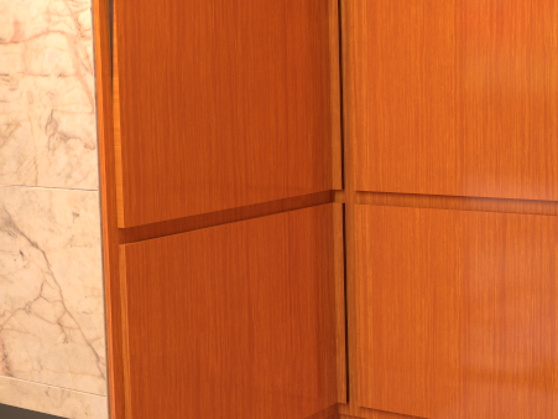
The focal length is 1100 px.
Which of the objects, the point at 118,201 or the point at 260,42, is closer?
the point at 118,201

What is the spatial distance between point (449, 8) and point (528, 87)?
1.29 ft

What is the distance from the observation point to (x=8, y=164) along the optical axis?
3.37 m

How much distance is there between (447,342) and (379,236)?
0.45 meters

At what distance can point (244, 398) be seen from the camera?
3.67m

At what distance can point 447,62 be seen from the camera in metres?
3.68

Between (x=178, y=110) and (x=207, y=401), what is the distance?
0.92 metres

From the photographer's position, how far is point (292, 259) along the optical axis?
385cm

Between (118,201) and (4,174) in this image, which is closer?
(118,201)

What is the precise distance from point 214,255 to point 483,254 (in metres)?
0.91

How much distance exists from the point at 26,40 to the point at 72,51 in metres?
0.19

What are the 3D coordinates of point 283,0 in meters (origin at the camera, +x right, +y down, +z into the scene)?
(0.02, -0.71, 3.72)

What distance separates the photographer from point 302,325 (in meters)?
3.92

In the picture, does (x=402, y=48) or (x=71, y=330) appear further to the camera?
(x=402, y=48)

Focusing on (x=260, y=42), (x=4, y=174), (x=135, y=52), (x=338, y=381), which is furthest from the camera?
(x=338, y=381)

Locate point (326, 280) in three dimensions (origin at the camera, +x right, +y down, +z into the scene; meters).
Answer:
(0.17, 0.26, 4.02)

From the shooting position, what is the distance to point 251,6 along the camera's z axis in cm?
358

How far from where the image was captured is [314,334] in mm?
3981

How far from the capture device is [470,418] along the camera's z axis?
379cm

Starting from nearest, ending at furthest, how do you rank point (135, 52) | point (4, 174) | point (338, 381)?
1. point (135, 52)
2. point (4, 174)
3. point (338, 381)

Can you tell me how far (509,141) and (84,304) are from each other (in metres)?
1.45

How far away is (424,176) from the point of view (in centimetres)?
379

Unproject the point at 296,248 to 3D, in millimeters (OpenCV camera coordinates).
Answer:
(62, 136, 3860)
